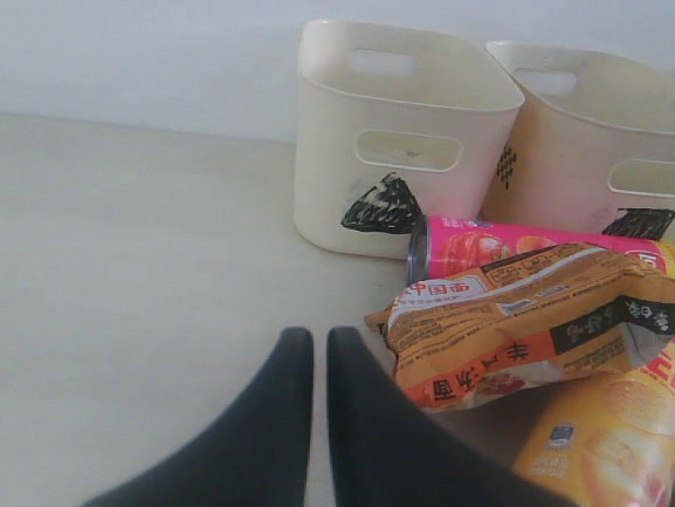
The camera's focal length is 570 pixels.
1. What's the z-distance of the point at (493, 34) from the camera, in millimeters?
Around 626 millimeters.
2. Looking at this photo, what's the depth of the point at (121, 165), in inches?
Approximately 22.7 inches.
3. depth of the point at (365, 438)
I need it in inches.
Somewhere near 2.9 inches.
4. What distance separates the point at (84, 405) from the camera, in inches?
I'd estimate 13.1 inches.
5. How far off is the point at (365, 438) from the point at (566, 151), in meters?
They're about 0.416 meters apart.
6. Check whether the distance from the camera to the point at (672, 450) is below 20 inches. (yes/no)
Yes.
